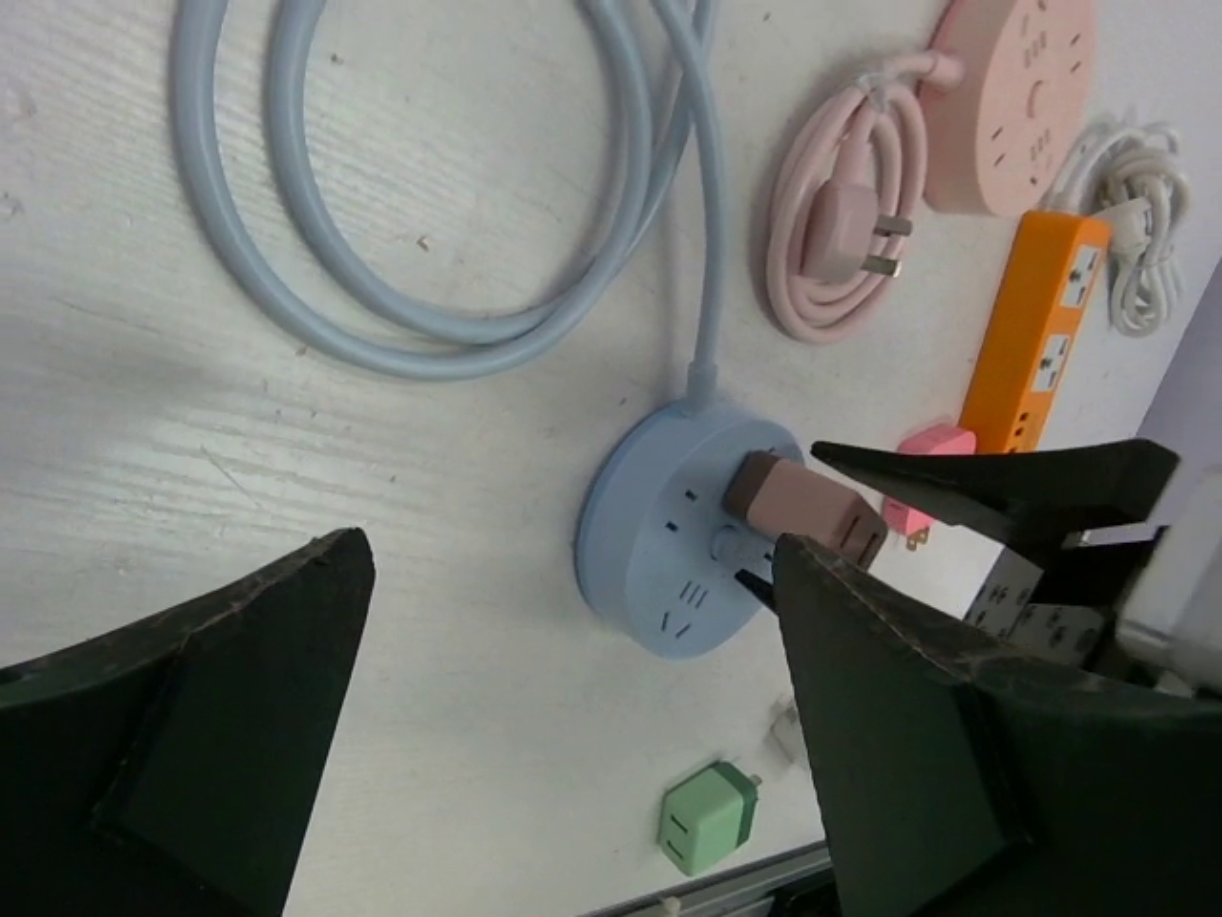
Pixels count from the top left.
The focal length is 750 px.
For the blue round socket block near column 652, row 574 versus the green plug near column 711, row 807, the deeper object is the green plug.
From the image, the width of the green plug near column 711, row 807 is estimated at 59 millimetres.
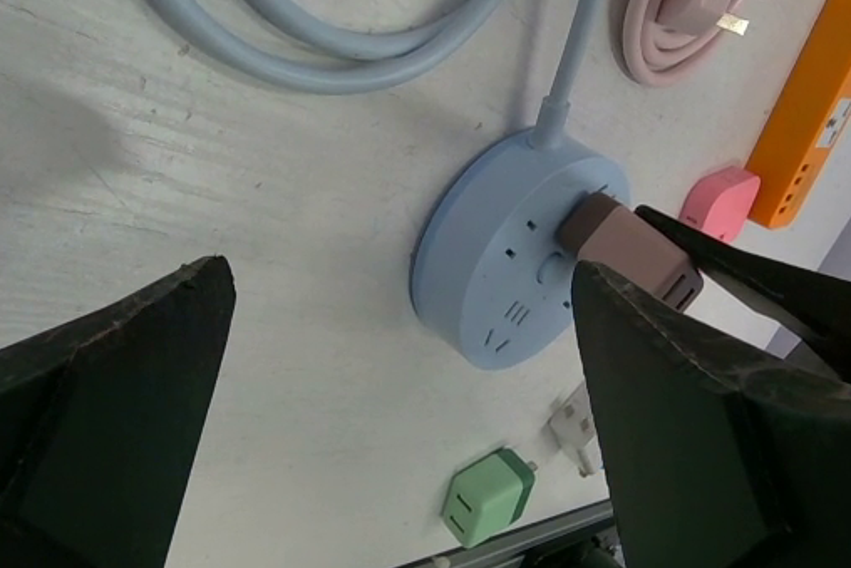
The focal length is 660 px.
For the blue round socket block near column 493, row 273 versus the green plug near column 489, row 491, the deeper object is the green plug.
